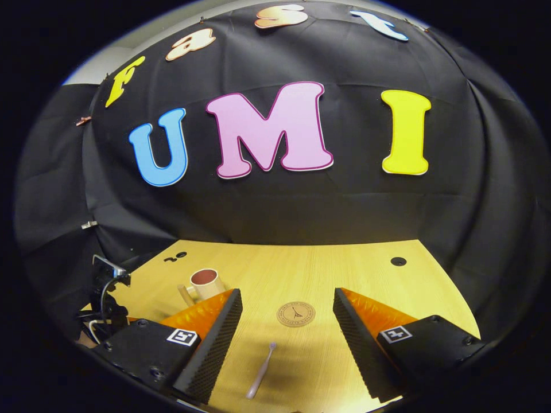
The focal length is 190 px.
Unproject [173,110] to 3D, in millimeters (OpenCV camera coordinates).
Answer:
(-351, -378, 482)

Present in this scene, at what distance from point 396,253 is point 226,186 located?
61.7cm

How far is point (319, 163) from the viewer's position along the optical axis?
49.6 centimetres

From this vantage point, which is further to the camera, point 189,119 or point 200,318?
point 189,119

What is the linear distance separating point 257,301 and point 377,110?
66.7 cm

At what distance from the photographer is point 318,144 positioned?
0.472m

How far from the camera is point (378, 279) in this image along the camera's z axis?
16.06 inches

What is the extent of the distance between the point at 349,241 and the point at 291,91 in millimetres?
573

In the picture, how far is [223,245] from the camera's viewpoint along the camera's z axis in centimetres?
74.2

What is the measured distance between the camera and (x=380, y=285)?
0.380m

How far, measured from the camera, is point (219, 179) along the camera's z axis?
0.580 m

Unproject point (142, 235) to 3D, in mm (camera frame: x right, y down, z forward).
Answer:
(-699, 164, 770)

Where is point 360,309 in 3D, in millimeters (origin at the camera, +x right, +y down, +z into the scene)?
(57, 78, 96)

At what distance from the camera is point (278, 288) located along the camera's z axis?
0.457m

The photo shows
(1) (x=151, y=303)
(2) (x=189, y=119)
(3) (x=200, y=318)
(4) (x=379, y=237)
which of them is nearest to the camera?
(3) (x=200, y=318)

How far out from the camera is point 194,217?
69.6 centimetres

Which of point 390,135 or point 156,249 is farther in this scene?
point 156,249

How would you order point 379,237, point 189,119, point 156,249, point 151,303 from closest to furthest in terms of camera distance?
1. point 151,303
2. point 189,119
3. point 379,237
4. point 156,249

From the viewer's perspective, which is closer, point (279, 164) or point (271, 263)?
point (279, 164)

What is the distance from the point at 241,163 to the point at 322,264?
426 mm

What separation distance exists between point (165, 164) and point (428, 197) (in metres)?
0.920

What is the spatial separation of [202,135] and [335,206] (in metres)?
0.486

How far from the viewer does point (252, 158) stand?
1.720 feet
